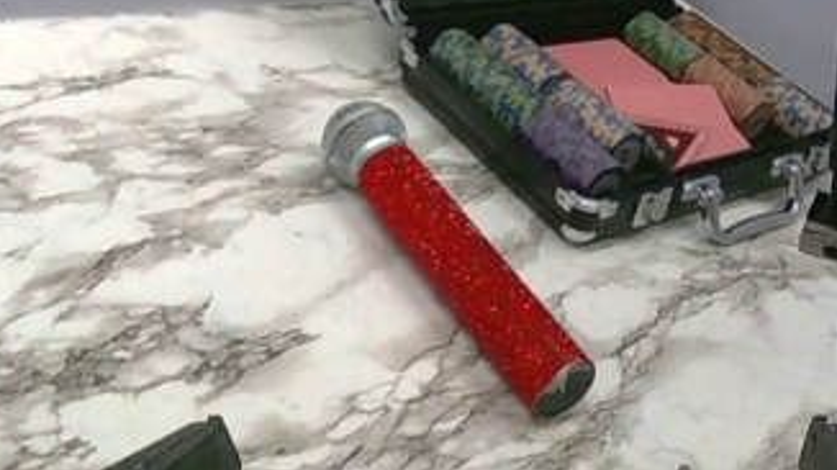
1. Determine whether the red cylinder located at 496,309 is narrower than 0.067 m. Yes or no?
yes
2. At what distance from the camera does the silver cap located at 360,129 appear (meters)?
Around 0.58 m.
